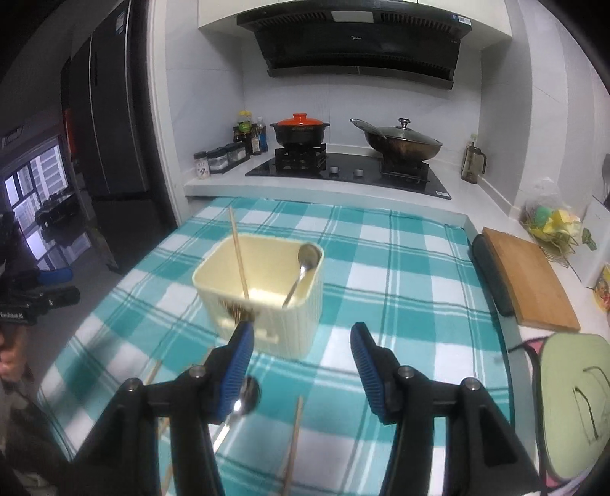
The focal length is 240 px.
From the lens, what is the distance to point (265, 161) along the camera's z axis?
0.990 metres

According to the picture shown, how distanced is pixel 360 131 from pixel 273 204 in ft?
2.210

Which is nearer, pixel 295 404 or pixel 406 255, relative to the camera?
pixel 295 404

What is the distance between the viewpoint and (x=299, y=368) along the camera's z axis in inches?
12.32

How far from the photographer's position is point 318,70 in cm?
81.6

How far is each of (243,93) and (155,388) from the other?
1382 mm

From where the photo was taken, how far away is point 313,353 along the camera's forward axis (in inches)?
13.09

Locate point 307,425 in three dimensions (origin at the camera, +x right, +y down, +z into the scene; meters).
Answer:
(0.008, 0.204, 0.245)

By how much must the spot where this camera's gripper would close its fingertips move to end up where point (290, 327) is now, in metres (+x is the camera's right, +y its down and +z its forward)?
(-0.013, 0.038, 0.140)

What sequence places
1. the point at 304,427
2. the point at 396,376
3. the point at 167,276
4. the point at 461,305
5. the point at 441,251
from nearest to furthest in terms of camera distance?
the point at 396,376, the point at 304,427, the point at 461,305, the point at 167,276, the point at 441,251

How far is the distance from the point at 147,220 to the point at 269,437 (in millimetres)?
1063

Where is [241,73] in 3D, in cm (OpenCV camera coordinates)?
(-31.9, -102.4, 92.5)

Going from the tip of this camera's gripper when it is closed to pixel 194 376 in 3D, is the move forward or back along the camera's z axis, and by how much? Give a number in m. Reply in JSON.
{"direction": "back", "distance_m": 0.059}

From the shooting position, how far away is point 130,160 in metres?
0.745

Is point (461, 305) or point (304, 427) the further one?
point (461, 305)

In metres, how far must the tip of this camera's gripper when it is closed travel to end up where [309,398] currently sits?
0.204

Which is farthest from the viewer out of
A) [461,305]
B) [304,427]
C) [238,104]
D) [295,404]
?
[238,104]

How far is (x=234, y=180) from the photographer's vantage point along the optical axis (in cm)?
79.9

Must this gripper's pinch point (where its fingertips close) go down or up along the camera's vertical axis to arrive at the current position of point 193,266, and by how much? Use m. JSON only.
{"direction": "up", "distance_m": 0.031}

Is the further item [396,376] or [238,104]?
[238,104]

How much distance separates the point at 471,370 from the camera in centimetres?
27.0

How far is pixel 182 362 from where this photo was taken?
1.030 ft

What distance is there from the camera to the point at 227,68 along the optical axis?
32.08 inches

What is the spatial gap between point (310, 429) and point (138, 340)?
0.334 meters

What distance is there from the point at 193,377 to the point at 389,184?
781 mm

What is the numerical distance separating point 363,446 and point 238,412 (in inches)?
6.54

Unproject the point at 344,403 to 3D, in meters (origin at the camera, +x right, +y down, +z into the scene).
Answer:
(0.058, 0.184, 0.267)
